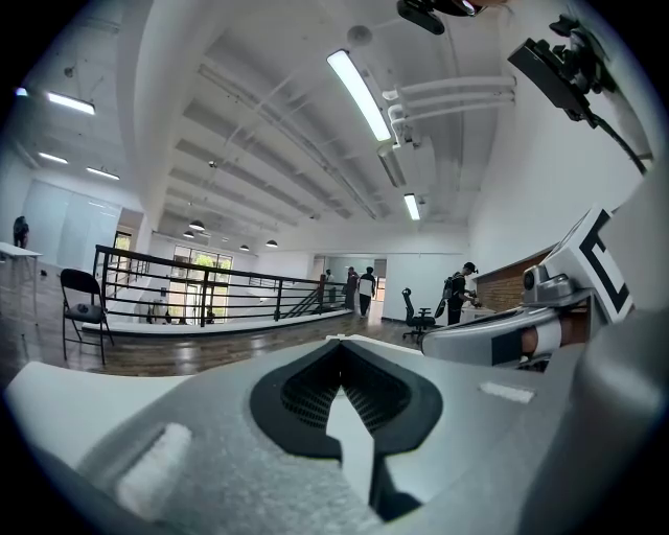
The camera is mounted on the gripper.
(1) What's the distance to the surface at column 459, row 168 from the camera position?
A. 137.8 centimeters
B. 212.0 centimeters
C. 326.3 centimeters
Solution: B.
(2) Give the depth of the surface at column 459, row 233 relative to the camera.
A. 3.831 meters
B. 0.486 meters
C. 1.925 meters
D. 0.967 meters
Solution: A.
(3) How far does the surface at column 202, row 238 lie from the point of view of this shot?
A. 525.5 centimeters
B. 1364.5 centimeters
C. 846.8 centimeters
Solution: A.
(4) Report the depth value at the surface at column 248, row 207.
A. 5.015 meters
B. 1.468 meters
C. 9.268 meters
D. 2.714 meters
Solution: A.
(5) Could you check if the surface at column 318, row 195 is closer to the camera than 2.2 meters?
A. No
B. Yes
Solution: A.
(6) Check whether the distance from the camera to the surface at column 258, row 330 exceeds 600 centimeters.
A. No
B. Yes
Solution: A.
